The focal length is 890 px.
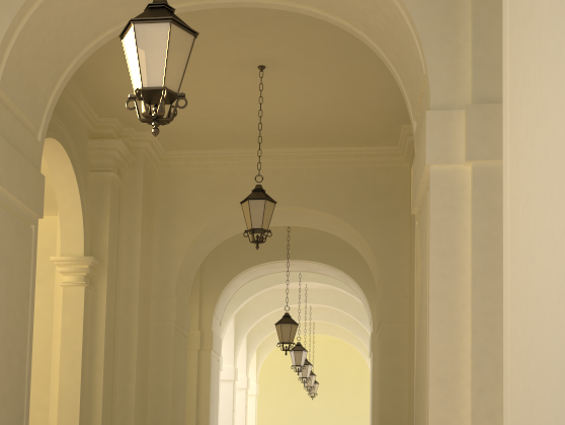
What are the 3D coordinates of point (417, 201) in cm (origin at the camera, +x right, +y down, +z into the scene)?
(117, -8, 797)

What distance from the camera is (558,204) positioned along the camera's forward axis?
2.78 m

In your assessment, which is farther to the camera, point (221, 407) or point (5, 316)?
point (221, 407)

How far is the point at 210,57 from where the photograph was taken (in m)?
12.4

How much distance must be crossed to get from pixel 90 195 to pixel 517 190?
11.6m

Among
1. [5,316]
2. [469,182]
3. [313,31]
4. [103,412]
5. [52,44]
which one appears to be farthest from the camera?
[103,412]

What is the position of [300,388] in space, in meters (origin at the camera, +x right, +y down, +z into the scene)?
(0.87, 8.24, 41.24)

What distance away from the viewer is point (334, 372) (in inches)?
1628

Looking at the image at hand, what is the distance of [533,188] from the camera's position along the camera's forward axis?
3.16 m

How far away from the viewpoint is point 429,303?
675 centimetres

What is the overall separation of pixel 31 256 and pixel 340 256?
1231 cm

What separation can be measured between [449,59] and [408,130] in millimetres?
7632

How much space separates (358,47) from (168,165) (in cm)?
516

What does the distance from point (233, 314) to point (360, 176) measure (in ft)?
34.4

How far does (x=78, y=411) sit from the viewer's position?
13051mm

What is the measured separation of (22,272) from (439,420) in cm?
405

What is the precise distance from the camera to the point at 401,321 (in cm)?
1517

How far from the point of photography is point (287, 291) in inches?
1151

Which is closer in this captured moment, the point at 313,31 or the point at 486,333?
the point at 486,333

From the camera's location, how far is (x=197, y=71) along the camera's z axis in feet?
42.1

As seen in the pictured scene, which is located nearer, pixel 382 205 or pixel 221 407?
pixel 382 205

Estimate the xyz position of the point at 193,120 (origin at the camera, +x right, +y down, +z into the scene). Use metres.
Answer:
(-1.43, -1.45, 14.63)

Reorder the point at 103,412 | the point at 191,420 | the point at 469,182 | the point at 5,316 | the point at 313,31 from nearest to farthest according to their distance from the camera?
the point at 469,182, the point at 5,316, the point at 313,31, the point at 103,412, the point at 191,420
